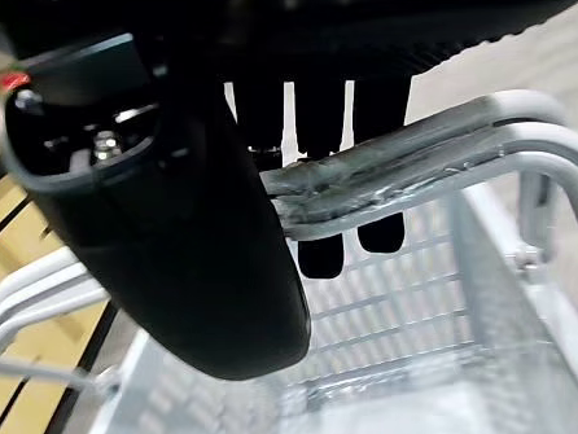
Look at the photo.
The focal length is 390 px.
Tell me the distance between the camera and the point at (463, 264).
(A) 312 millimetres
(B) 561 millimetres
A
Which is at less depth: the point at (21, 285) or the point at (206, 321)?
(A) the point at (21, 285)
(B) the point at (206, 321)
B
How much distance separates the camera from the point at (47, 314)?
(A) 132 millimetres
(B) 472 millimetres
(C) 70 millimetres
(D) 250 millimetres
A
Between the point at (535, 202) and the point at (428, 241), which is nearer the lens?
(A) the point at (535, 202)
(B) the point at (428, 241)
A
Tell me the distance from the viewpoint to the point at (529, 141).
(A) 40 millimetres
(B) 98 millimetres
(C) 63 millimetres
B
